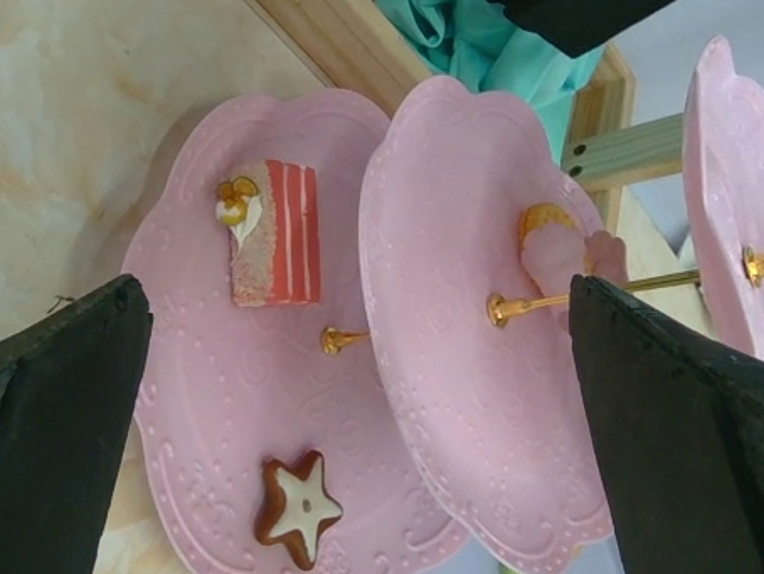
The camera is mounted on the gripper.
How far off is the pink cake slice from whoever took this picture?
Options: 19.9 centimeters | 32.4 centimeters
32.4 centimeters
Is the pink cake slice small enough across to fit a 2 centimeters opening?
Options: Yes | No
No
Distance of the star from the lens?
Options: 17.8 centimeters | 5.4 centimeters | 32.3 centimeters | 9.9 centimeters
32.3 centimeters
